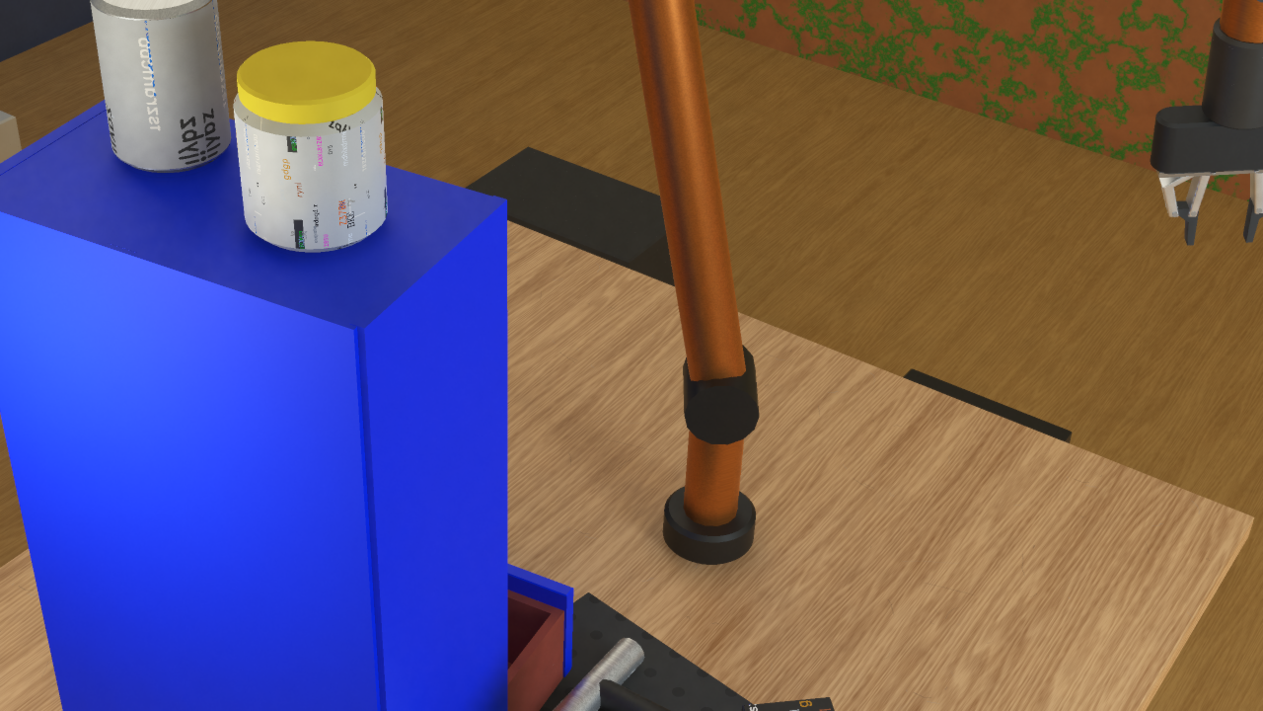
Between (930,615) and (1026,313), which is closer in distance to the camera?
(930,615)

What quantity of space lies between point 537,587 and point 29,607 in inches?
18.31

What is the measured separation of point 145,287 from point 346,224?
0.12 metres

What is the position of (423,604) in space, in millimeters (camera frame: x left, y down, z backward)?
(136, 163, -1168)

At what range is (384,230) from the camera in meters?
1.07

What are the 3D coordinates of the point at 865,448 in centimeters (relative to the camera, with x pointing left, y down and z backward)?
(-23.6, 9.4, -180.4)

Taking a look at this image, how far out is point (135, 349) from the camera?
3.547ft

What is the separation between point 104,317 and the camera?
107.9cm

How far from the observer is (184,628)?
121.4 centimetres

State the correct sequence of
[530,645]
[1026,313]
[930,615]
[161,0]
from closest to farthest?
[161,0], [530,645], [930,615], [1026,313]

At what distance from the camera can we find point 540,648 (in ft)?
4.74

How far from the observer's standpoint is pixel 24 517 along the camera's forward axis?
1231 mm

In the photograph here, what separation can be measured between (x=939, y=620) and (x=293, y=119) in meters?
0.85

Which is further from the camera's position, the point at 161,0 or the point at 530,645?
the point at 530,645

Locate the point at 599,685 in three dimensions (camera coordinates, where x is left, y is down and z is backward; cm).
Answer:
(2.7, 27.5, -149.0)

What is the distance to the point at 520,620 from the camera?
1.49 metres

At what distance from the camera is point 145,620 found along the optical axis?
1.23 metres

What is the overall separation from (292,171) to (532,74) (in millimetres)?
3555

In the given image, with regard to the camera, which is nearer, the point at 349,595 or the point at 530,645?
the point at 349,595

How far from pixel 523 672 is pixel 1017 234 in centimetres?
277.1

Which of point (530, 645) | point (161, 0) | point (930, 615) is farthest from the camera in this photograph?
point (930, 615)

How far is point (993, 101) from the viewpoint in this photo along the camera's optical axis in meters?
4.39

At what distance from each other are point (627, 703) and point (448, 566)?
346mm
